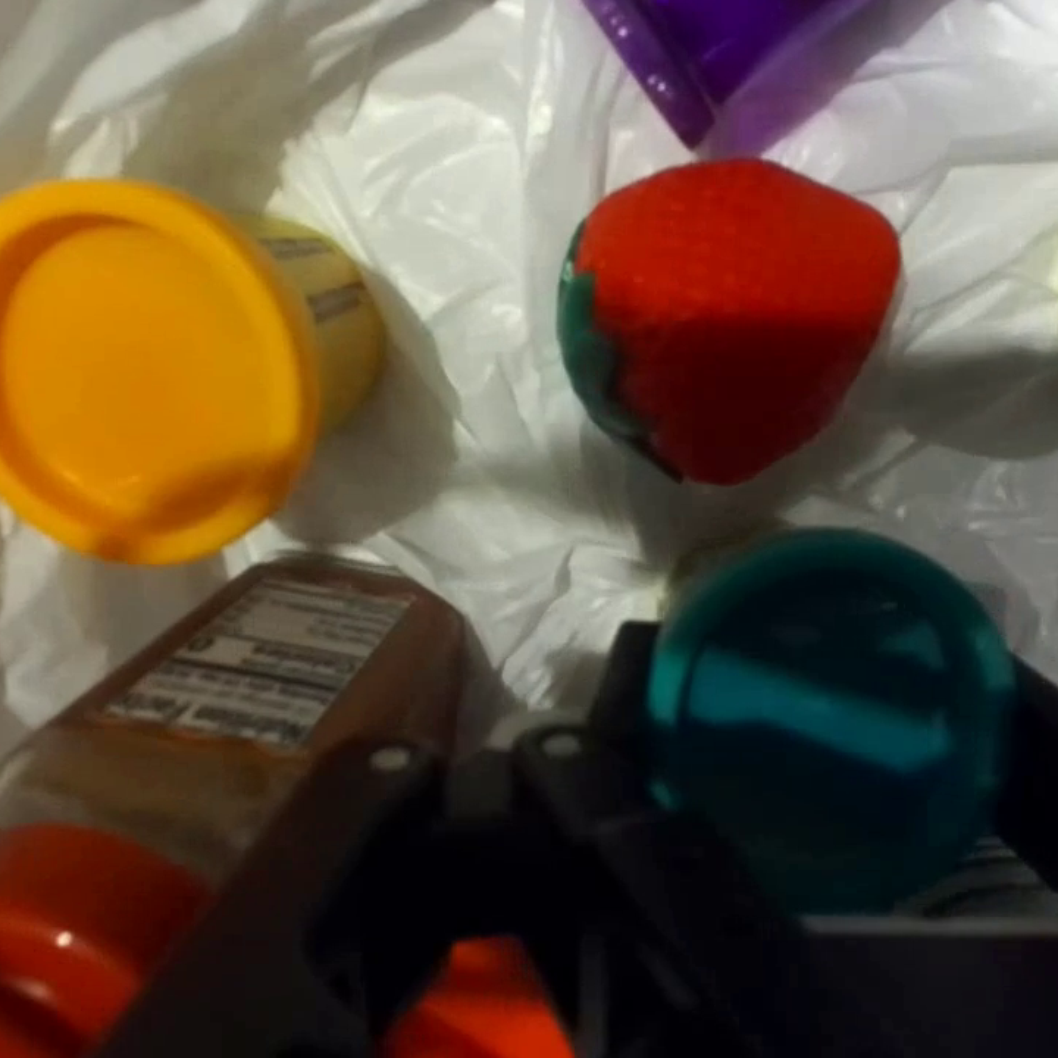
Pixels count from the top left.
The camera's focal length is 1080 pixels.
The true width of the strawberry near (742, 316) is 0.044 metres.
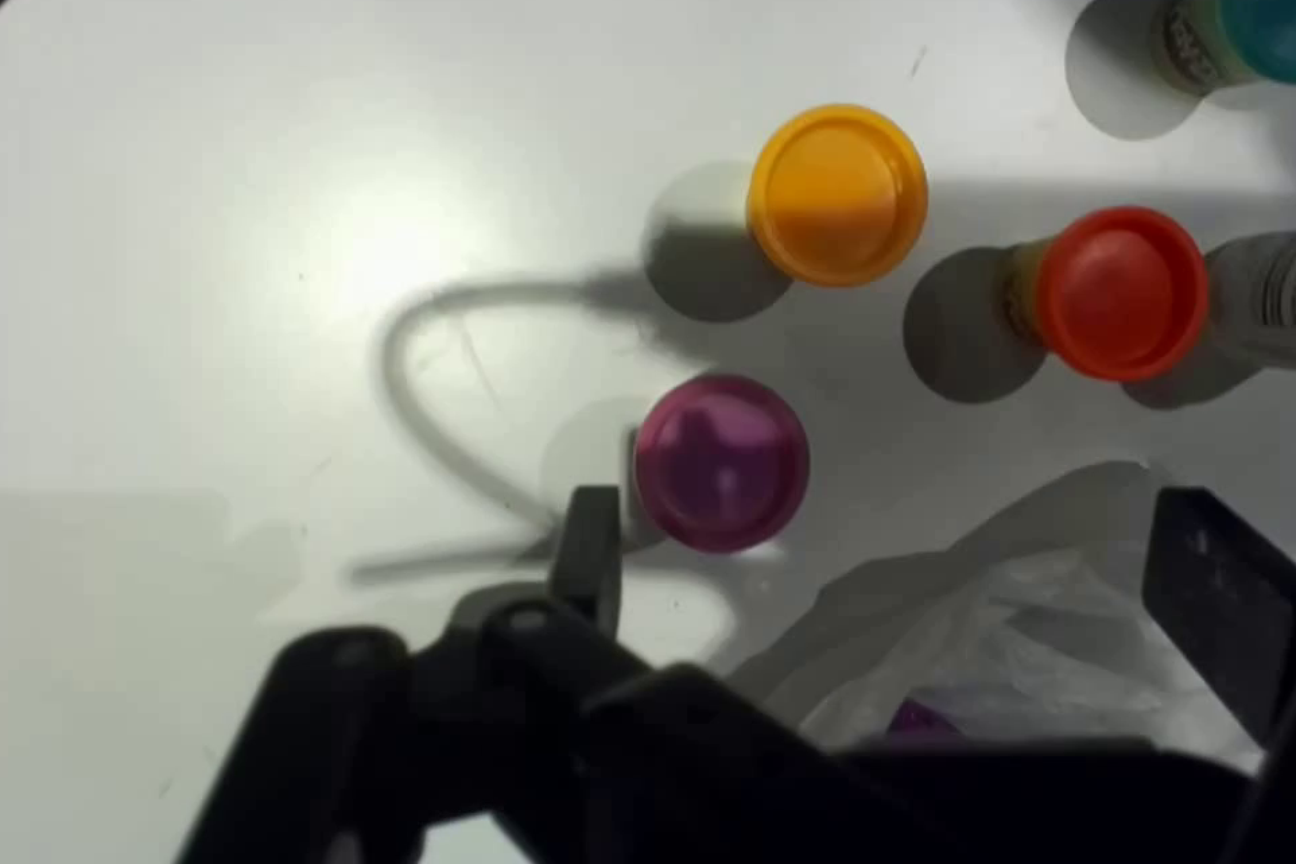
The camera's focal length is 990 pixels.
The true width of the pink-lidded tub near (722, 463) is 0.052 metres.
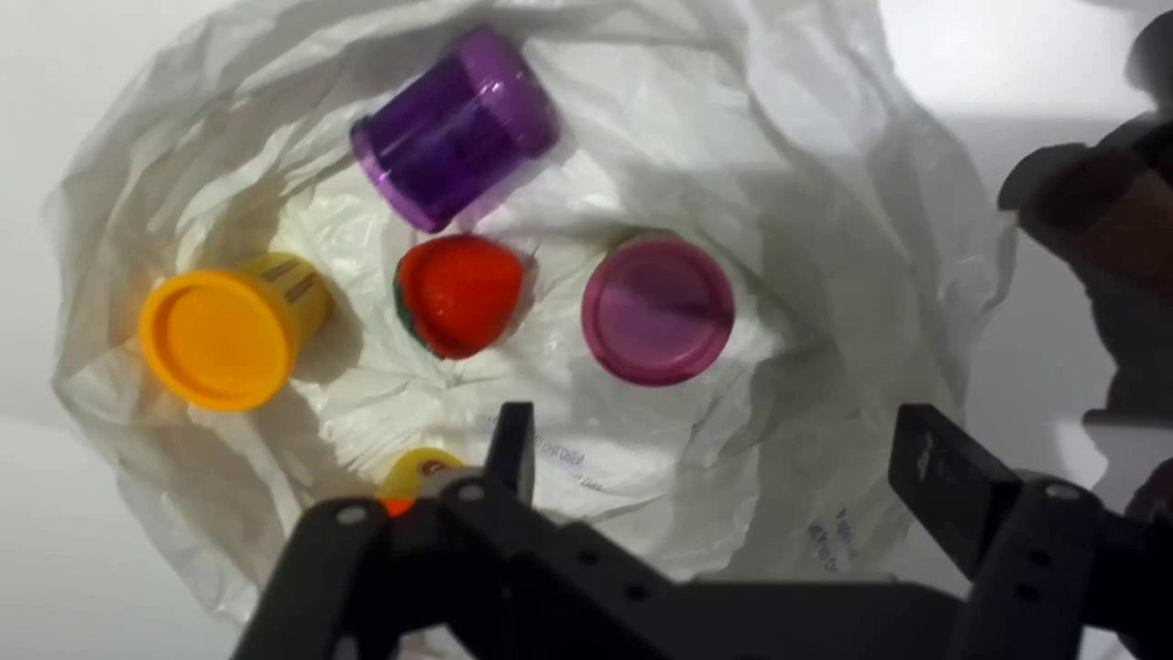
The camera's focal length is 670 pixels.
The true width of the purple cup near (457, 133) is 0.042 metres.
